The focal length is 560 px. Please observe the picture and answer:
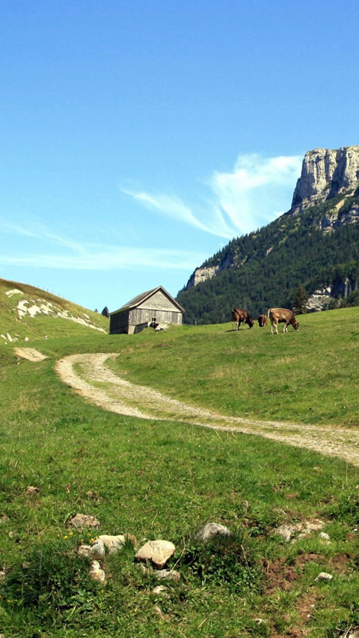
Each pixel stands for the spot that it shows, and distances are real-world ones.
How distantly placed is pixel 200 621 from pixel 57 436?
10342mm

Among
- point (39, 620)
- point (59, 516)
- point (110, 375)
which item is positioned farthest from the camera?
point (110, 375)

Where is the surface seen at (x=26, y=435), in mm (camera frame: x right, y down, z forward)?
(-5093, 3897, 18528)

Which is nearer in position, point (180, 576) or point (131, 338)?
point (180, 576)

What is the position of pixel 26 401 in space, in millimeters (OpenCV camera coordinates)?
(-8679, 4713, 31568)

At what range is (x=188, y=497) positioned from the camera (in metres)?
12.8

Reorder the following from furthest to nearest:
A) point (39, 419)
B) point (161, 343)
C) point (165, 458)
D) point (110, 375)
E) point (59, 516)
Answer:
point (161, 343) → point (110, 375) → point (39, 419) → point (165, 458) → point (59, 516)

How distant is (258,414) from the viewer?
26.9 metres

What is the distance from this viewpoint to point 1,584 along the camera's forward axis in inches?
360

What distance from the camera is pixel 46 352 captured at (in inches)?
2570

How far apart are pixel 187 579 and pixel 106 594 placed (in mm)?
1482

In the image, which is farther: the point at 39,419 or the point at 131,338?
the point at 131,338

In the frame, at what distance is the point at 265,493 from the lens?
1337 centimetres

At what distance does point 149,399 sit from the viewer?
33068mm

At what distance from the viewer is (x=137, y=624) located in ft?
27.9

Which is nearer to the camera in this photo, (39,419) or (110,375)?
(39,419)

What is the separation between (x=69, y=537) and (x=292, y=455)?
815 cm

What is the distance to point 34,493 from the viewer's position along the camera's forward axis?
12555 mm

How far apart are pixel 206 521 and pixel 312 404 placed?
16498 mm

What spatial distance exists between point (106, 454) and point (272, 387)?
1766 centimetres

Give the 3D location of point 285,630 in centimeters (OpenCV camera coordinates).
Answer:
(161, 473, 841)

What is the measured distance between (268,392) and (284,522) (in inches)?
743

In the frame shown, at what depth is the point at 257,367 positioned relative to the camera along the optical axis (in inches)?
1519
